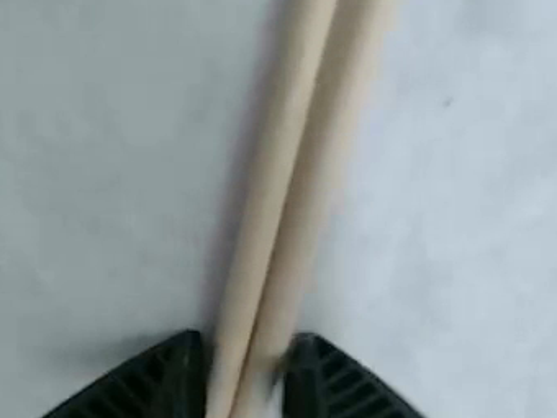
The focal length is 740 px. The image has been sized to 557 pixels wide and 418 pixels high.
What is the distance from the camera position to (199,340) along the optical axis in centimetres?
13.6

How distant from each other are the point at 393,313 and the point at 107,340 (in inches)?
2.14

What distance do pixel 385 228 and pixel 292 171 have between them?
0.84 inches

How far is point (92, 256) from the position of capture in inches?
5.11

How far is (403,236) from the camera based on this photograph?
13.9cm

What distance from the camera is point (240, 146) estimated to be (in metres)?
0.13

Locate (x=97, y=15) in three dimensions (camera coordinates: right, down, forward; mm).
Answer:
(-29, -31, 118)

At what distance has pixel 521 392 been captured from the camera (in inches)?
6.04

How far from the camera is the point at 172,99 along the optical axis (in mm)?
124

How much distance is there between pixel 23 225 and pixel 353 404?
0.207ft

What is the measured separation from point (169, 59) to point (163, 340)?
51mm

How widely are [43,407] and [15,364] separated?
10mm

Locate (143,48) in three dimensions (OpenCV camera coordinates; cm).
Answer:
(-2.2, -2.6, 12.1)

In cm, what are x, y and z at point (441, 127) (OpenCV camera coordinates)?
(2.8, -1.4, 13.4)

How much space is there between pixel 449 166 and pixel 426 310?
2.8 centimetres

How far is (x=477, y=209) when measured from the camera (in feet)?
0.46

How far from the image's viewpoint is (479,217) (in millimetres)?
140

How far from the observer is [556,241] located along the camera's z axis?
144mm
